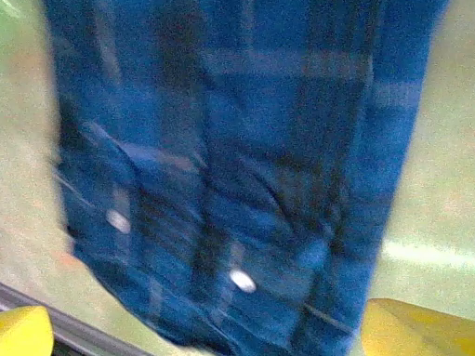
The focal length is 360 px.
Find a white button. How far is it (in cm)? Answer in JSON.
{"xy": [245, 283], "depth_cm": 22.2}
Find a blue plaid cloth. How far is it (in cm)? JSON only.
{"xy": [239, 89], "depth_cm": 18.7}
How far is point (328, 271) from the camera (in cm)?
18.9
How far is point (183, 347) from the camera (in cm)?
29.6
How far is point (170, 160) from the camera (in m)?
0.23
